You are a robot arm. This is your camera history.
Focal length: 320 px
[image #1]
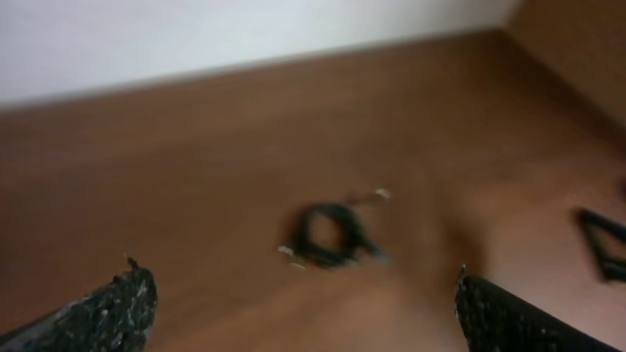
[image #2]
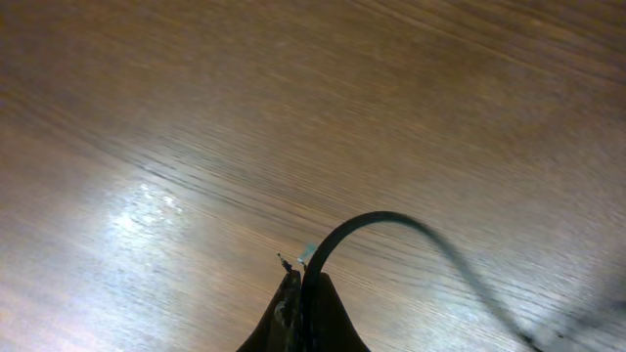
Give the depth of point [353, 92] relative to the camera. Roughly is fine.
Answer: approx. 20 cm
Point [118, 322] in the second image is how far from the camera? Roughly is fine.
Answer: approx. 33 cm
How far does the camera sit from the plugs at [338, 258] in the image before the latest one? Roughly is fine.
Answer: approx. 44 cm
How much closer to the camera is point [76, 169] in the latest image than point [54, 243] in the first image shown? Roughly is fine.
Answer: 11 cm
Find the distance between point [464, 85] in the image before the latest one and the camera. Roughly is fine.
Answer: approx. 73 cm
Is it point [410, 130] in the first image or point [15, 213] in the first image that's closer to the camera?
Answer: point [15, 213] in the first image
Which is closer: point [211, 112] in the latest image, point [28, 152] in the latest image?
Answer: point [211, 112] in the latest image
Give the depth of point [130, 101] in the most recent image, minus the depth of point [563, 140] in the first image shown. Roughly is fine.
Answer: -45 cm
